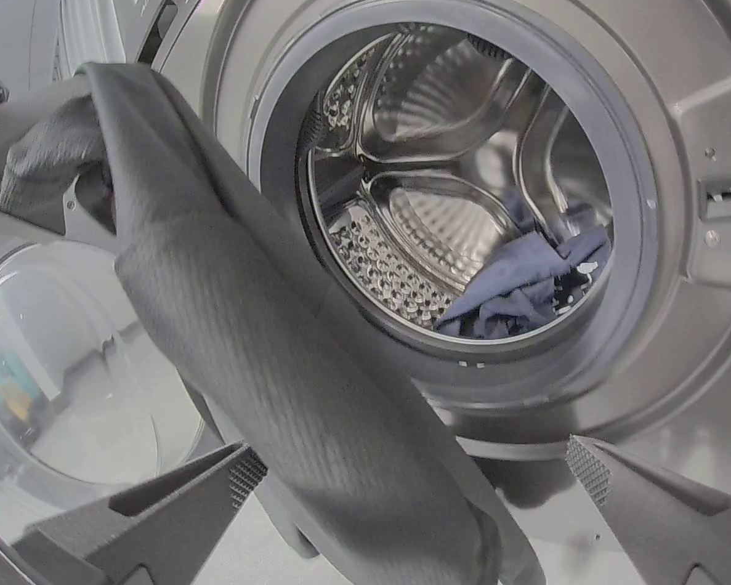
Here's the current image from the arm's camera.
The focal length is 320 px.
Estimate depth: the surface at <258, 379>. (in mm) A rough figure will do. Digits only. 78
For the surface at <412, 90> and the surface at <193, 134>, which is farther from the camera? surface at <412, 90>
Say which is more distant from the camera: the surface at <211, 212> or the surface at <649, 433>. surface at <649, 433>
Range to the surface at <645, 53>? (in mm) A rough figure will do. Digits only. 83
What's the depth to the surface at <515, 140>? (in mm) A rough figure will do. Digits only. 366
